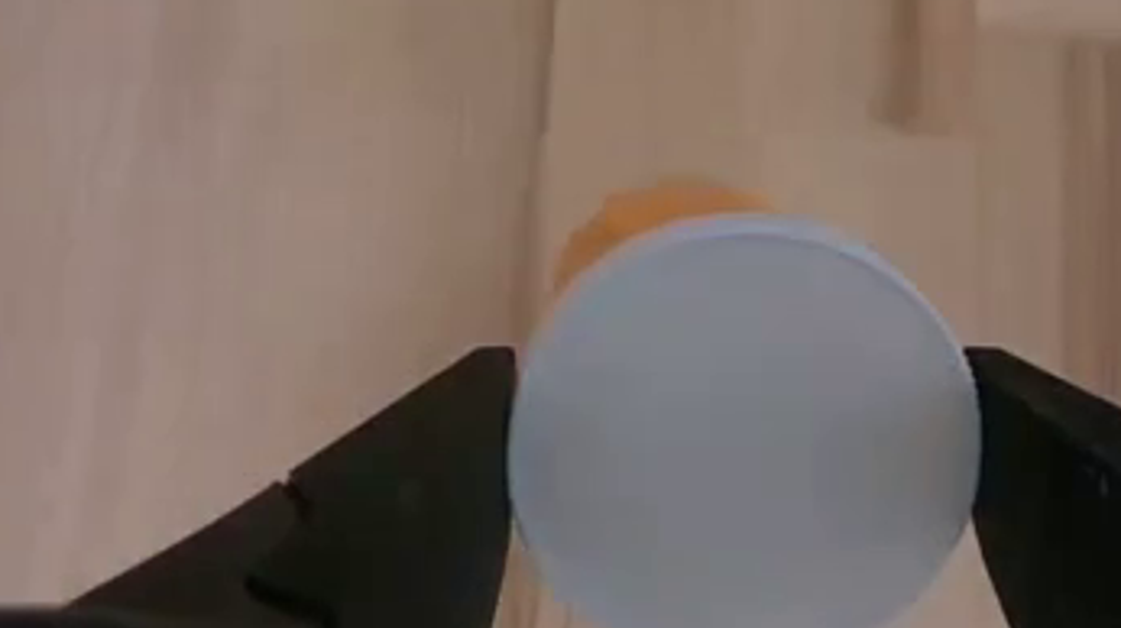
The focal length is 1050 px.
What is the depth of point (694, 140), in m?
0.22
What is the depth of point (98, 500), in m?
0.20
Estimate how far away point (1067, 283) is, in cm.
23.1
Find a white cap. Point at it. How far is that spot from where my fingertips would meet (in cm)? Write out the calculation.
Where the fingertips would meet: pixel (753, 382), depth ≈ 10.9 cm
White cap: pixel (743, 441), depth ≈ 9.7 cm
Ahead = object depth − fingertip depth = 9.7 − 10.9 = -1.2 cm
Right of the fingertips ≈ -0.2 cm
Down from the fingertips ≈ 0.3 cm
Total distance = √(ahead² + right² + down²) = √((-1.2)² + (-0.2)² + 0.3²) = 1.3 cm
